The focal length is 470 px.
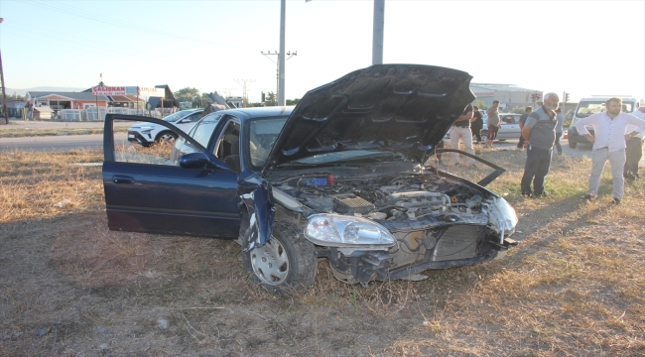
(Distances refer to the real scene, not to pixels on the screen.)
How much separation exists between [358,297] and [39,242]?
3672 mm

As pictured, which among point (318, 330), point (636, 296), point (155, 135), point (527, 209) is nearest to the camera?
point (318, 330)

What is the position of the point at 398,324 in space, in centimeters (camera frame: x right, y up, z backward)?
(54, -104, -331)

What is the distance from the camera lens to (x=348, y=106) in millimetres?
4121

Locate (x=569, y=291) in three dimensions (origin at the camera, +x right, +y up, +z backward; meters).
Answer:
(2.06, -0.94, -3.89)

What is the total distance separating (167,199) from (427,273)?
243cm

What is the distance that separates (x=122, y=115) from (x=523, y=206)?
5.68 meters

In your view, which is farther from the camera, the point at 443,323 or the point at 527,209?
the point at 527,209

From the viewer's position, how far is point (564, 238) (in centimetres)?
536

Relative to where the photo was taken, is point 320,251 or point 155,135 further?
point 155,135

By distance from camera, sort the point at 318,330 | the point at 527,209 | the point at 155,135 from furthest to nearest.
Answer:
the point at 155,135, the point at 527,209, the point at 318,330

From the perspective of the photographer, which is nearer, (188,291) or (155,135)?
(188,291)

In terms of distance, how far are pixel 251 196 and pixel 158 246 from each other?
190cm

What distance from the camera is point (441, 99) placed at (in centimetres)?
449

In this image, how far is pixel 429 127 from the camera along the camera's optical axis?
486 cm

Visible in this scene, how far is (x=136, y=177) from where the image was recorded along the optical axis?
420cm

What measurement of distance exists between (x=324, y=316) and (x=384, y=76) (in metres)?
1.97

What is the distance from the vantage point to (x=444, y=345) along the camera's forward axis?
302 cm

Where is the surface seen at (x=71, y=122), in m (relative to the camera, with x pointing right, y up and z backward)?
(-20.75, 4.64, -38.62)

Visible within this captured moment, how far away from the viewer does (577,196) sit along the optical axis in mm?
7723

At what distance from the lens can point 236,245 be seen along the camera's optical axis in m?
5.02

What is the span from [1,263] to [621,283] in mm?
5727

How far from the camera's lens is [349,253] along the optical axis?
3316 mm
